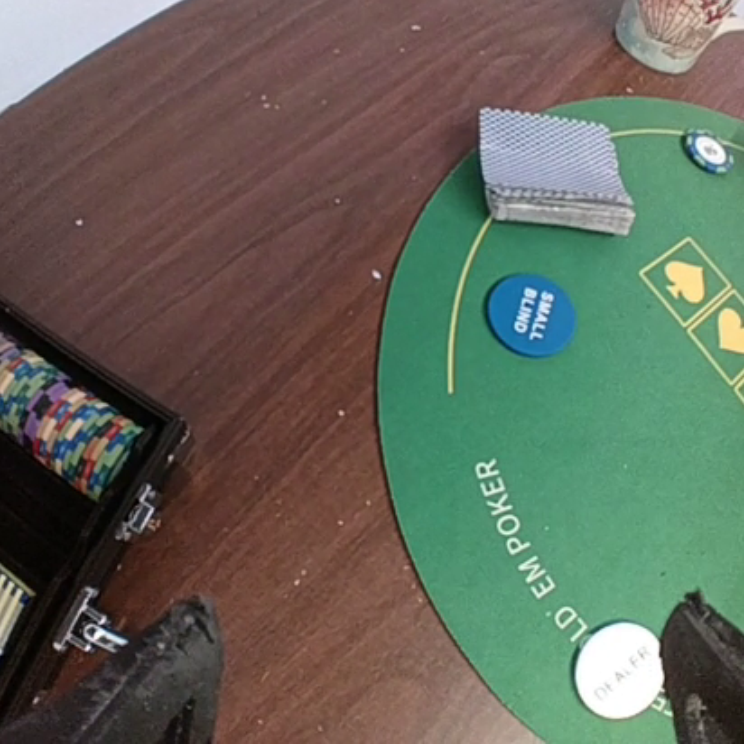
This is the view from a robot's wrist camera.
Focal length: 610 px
Q: What advance is still needed to bring the fingertips level with the blue small-blind disc seen at 530,309?
A. 37 centimetres
B. 24 centimetres
A: B
Q: Am I to the right of the blue small-blind disc seen at 530,309, meaning I should slide left?
A. No
B. Yes
A: A
